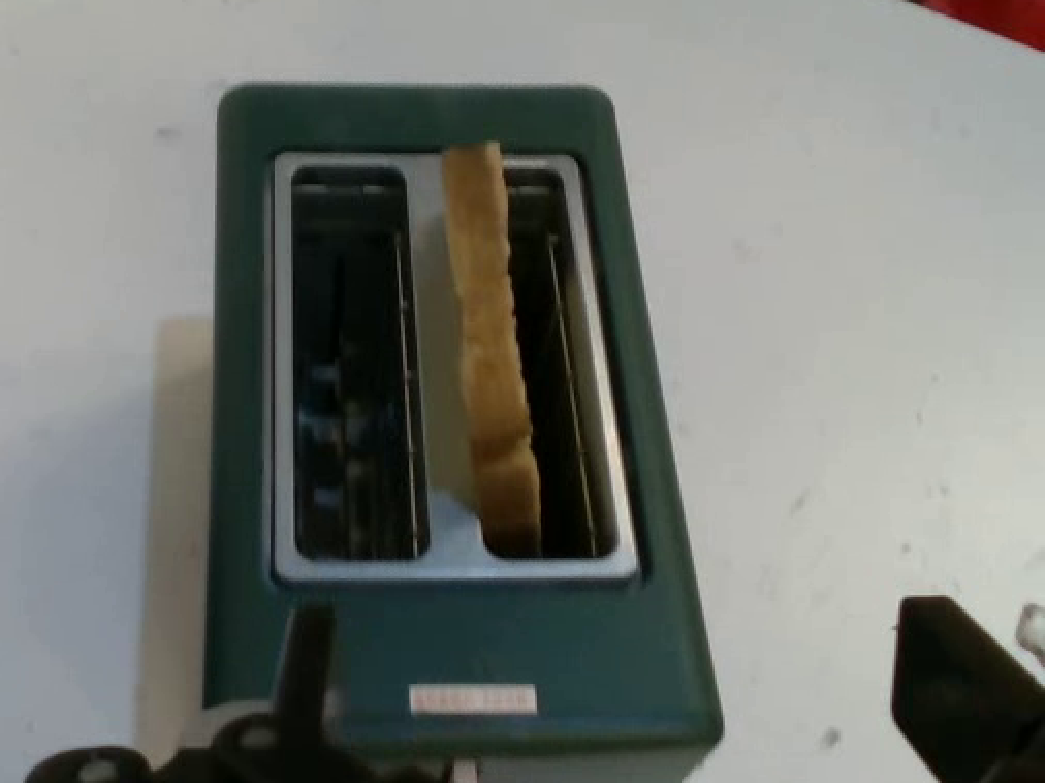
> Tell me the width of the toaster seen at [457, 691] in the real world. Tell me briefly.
Approximately 123mm.
